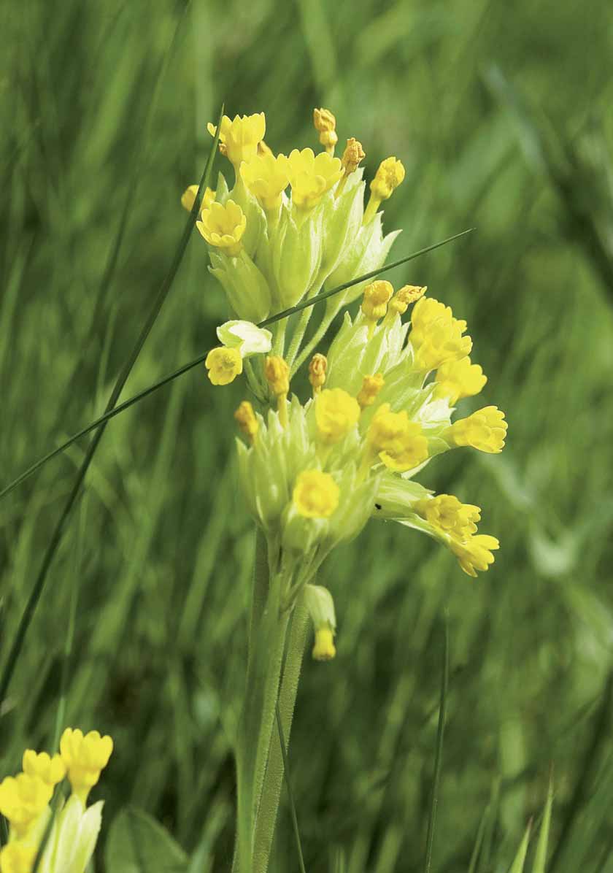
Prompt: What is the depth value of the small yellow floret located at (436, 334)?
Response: 33.1 centimetres

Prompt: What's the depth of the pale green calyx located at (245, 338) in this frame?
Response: 32.0 centimetres

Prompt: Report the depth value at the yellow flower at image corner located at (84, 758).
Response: 29.9 centimetres

